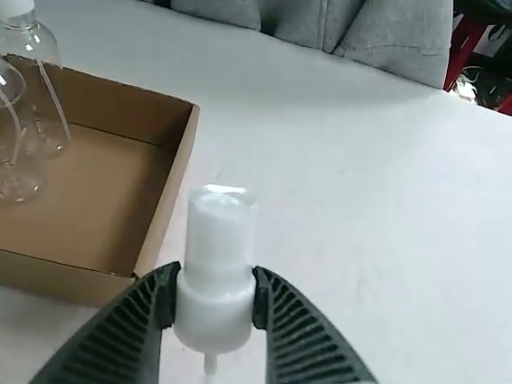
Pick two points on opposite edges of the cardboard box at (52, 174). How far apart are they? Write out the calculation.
Actual span ≈ 16.0 cm
Endpoints: (25, 289), (77, 71)
Span in pixels = √((77 - 25)² + (289 - 71)²) = 224 px
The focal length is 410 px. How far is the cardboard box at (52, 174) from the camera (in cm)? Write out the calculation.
Depth = focal length · actual span / span in pixels = 410 · 16.0 / 224 = 29.3 cm
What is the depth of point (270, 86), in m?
0.431
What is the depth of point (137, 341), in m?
0.097
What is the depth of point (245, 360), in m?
0.276
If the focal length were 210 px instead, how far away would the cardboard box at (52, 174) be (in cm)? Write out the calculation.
Depth = focal length · actual span / span in pixels = 210 · 16.0 / 224 = 15.0 cm
